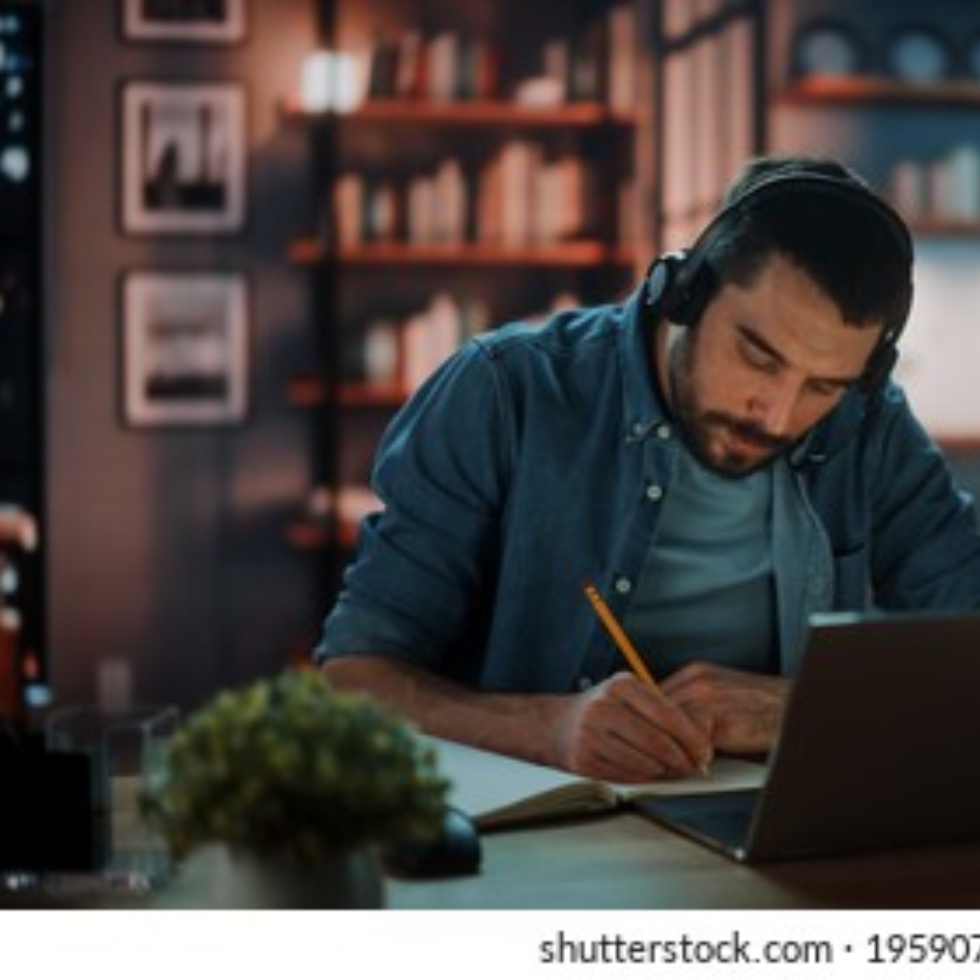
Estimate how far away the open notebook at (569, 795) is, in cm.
136.8
